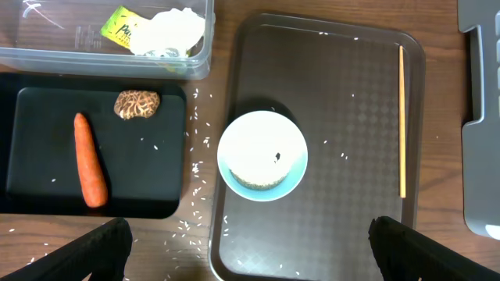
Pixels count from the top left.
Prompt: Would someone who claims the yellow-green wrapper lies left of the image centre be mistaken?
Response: no

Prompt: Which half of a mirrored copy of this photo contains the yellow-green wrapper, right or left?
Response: right

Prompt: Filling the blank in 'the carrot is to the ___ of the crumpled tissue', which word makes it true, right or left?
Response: left

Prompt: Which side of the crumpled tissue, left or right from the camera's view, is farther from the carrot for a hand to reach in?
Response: right

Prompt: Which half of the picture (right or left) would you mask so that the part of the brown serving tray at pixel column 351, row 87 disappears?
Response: right

